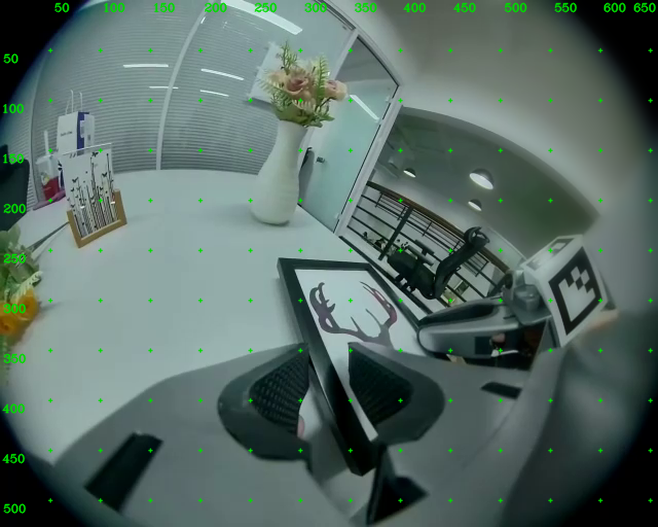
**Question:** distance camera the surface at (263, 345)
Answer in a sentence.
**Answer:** The distance between the lens and the surface at (263, 345) is 0.13m.

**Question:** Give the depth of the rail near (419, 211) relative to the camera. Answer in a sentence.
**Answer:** The rail near (419, 211) appears at a camera distance of 1.67m.

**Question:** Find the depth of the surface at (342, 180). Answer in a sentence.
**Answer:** The surface at (342, 180) sits 2.12m from the camera.

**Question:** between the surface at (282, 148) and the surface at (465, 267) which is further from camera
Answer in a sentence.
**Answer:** Of the pair the surface at (282, 148) and the surface at (465, 267), the one farther out is the surface at (465, 267).

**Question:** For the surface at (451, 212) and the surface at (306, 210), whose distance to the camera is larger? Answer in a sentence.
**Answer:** Comparing how far the surface at (451, 212) and the surface at (306, 210) are from the camera, the farther is the surface at (451, 212).

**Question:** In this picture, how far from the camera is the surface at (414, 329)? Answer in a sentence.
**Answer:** The camera is separated from the surface at (414, 329) by 0.16m.

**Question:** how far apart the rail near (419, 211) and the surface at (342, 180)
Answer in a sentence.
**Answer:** The vector from the rail near (419, 211) to the surface at (342, 180) has a length of 1.17m.

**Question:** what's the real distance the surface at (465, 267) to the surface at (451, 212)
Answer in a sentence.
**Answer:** The vector from the surface at (465, 267) to the surface at (451, 212) has a length of 1.87m.

